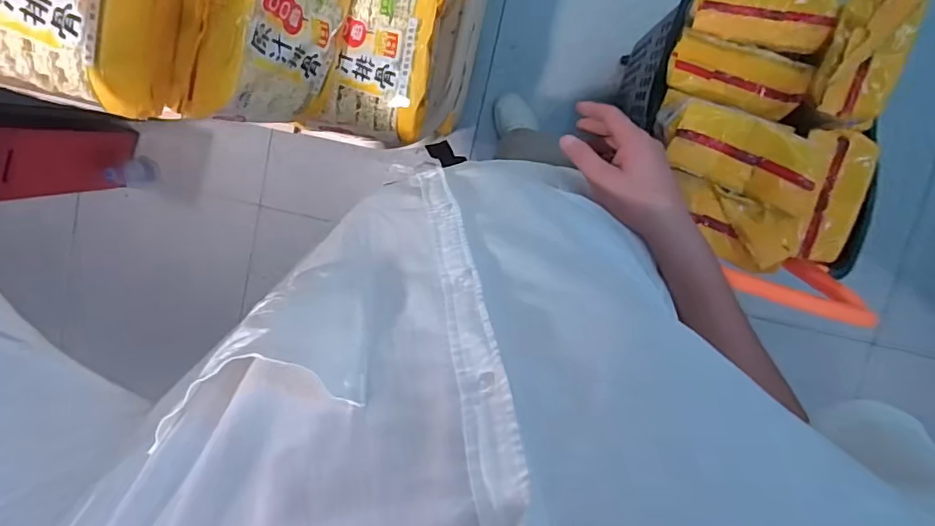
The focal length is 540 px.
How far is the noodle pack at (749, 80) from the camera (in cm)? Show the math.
Opposite edges: (669, 56), (805, 96)
Real size ≈ 22.7 cm
Apparent size = sqrt((805 - 669)^2 + (96 - 56)^2) = 142 px
Depth = focal length * real size / apparent size = 540 * 22.7 / 142 = 86.3 cm
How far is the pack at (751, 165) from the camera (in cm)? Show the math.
Opposite edges: (657, 120), (823, 183)
Real size ≈ 24.4 cm
Apparent size = sqrt((823 - 657)^2 + (183 - 120)^2) = 178 px
Depth = focal length * real size / apparent size = 540 * 24.4 / 178 = 74.0 cm
